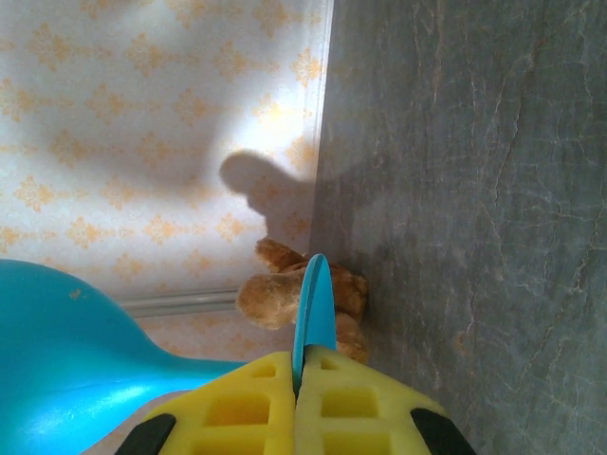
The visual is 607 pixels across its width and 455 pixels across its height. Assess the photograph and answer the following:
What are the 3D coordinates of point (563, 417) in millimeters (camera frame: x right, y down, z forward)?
(167, 119, 233)

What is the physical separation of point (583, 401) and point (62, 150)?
67.9 centimetres

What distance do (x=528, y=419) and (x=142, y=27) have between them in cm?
63.4

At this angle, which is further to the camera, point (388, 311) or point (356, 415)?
point (388, 311)

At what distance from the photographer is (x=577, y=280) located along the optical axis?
22.0cm

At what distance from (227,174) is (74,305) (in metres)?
0.549

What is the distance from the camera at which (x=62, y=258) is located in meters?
0.643

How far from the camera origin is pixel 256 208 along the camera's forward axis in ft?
2.278

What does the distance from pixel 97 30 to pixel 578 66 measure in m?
0.571

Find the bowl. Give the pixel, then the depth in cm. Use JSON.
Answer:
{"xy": [57, 360], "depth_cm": 10.8}

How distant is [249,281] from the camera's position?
413mm

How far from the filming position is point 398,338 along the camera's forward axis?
0.425 metres

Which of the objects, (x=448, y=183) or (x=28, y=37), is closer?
(x=448, y=183)

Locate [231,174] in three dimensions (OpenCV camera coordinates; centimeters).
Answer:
(-11.8, -9.4, 65.6)

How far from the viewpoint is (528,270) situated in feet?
0.830

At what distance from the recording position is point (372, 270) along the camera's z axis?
48.3cm

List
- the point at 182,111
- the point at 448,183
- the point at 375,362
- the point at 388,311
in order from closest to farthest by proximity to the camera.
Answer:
the point at 448,183
the point at 388,311
the point at 375,362
the point at 182,111

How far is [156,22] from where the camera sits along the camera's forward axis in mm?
533
